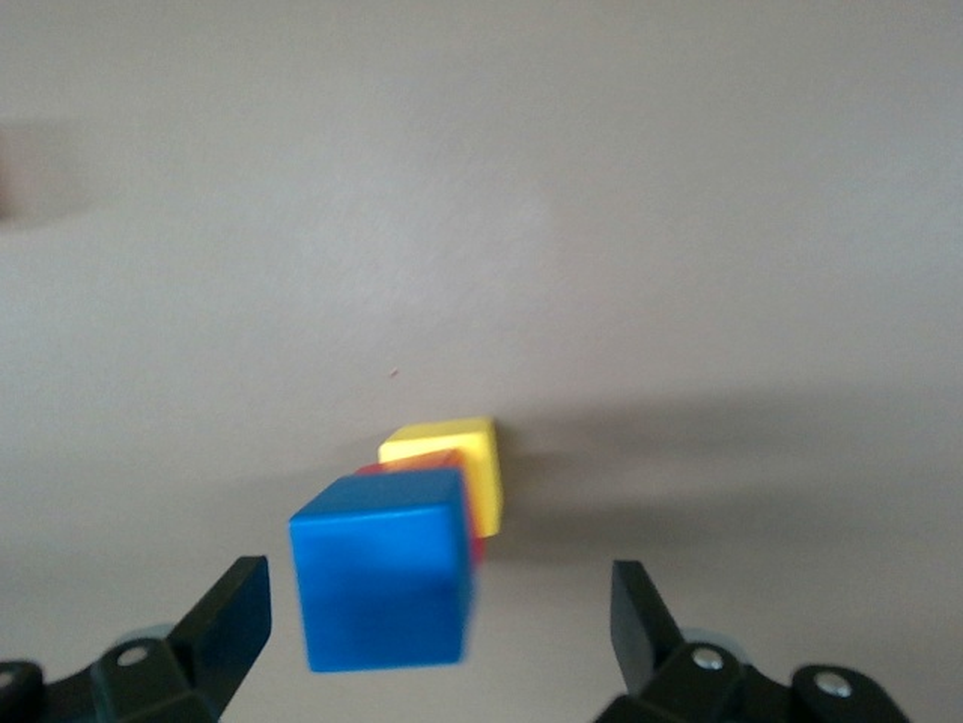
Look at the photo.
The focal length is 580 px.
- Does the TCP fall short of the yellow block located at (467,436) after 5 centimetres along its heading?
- yes
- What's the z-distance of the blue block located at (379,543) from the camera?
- 15.9 centimetres
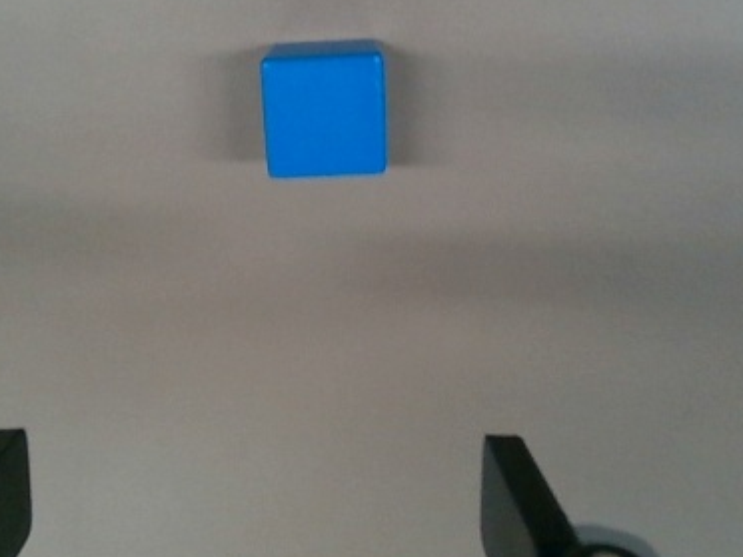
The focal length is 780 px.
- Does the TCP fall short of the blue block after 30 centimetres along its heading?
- no
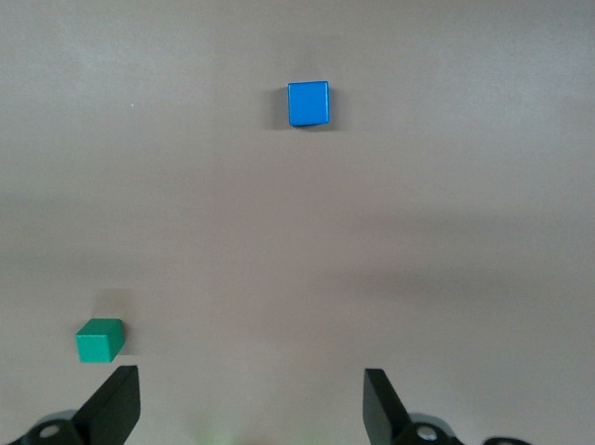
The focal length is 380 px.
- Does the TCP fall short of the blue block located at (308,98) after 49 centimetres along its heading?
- no
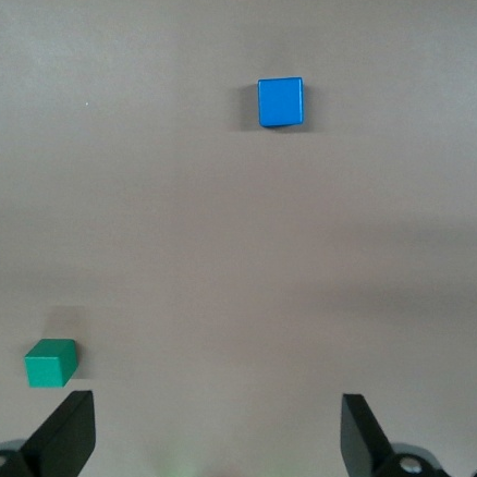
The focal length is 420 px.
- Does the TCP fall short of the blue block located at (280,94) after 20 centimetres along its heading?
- yes
